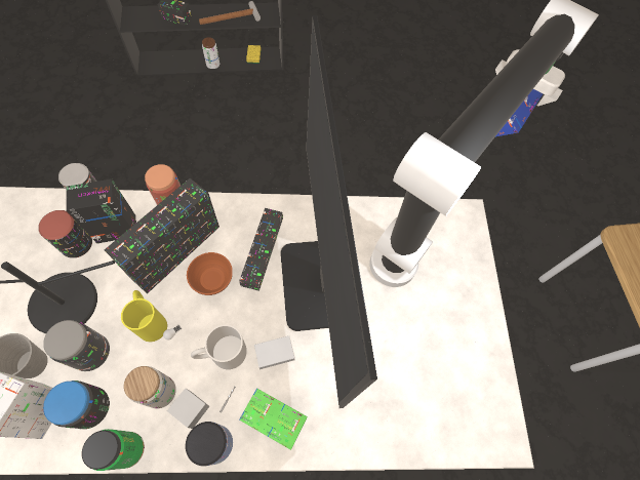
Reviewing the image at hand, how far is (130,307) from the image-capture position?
0.932 m

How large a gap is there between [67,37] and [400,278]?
2.361 metres

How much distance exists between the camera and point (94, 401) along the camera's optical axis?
2.817 feet

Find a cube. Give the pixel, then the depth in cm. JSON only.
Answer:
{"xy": [188, 408], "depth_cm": 88.9}

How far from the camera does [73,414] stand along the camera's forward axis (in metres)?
0.820

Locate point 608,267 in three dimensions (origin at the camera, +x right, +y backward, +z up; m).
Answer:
(1.298, -1.982, -0.121)

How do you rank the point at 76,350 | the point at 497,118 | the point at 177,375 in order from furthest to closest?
the point at 177,375 > the point at 76,350 > the point at 497,118

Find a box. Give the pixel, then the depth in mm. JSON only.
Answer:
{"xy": [165, 236], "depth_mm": 944}

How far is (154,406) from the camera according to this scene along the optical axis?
894mm

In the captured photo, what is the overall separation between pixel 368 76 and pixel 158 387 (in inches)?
79.76

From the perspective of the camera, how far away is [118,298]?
1.030 m

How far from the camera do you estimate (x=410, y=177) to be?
0.646m

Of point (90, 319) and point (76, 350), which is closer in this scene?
point (76, 350)

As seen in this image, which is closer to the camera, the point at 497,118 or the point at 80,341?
the point at 497,118

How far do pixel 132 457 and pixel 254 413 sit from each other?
23.7 cm

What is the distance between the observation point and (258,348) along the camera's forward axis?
0.975 metres

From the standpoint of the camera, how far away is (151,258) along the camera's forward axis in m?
0.955

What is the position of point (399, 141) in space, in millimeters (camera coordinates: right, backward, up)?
(401, -2219, 497)

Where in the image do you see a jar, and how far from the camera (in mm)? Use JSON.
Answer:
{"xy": [76, 346], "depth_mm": 856}

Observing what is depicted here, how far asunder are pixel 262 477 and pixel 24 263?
41.13 inches
